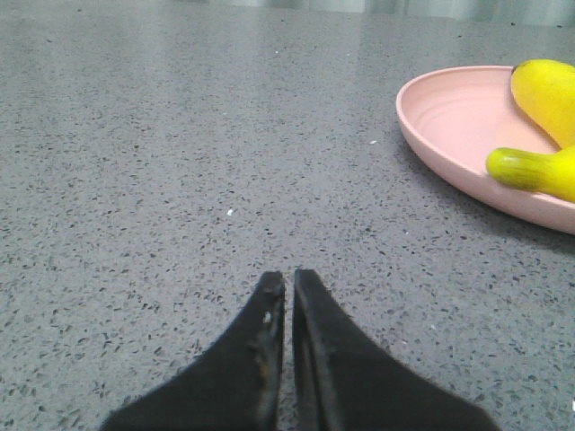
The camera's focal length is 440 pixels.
[request] Estimate how far from the lens the banana at 539,171 is. Report lengths in millimeters. Leave out the unit.
[reply] 190
[request] Between the plate at 449,118 and the spot at pixel 122,296, which is at greater depth?
[reply] plate at 449,118
[request] At what distance from the camera does the spot at pixel 207,294 appear, in millimeters? Leave out the unit.
[reply] 177
[request] Check whether the distance from the camera to the spot at pixel 243,65 is below 190 mm.
[reply] no
[request] Let me know the depth of the spot at pixel 217,301. Report lengths in millimeters. Leave out the unit.
[reply] 175
[request] Please tell me the depth of the spot at pixel 500,403 as seen from the camera. Report lengths in millimeters. Leave out the unit.
[reply] 146
[request] In terms of distance to the camera, which is greater: the spot at pixel 522,267 or the spot at pixel 121,337?
[reply] spot at pixel 522,267
[request] How distant is the banana at 539,171 from the plate at 449,118, in millimeters? Leave out the unit.
[reply] 129
